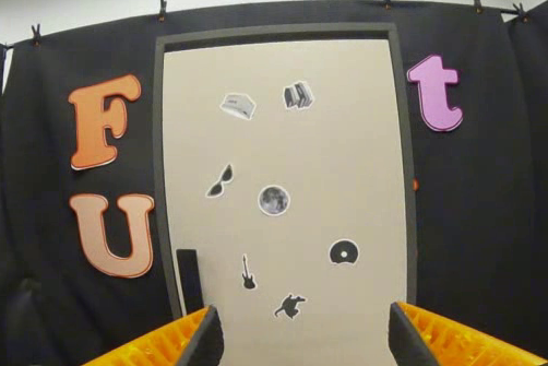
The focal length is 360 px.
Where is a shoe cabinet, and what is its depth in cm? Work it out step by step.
Position in the image: (286, 224)
Edges: (168, 238), (414, 226)
Span in pixels = √((414 − 168)² + (238 − 226)²) = 246 px
Physical span ≈ 35.9 cm
Distance = focal length × physical span ÷ span in pixels = 360 × 35.9 ÷ 246 = 52.5 cm
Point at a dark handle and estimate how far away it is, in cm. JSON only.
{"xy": [189, 279], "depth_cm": 46.5}
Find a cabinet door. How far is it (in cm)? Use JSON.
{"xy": [286, 355], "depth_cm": 48.3}
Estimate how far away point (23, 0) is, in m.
1.42
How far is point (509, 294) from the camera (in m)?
1.02
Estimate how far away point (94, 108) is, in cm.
99.3
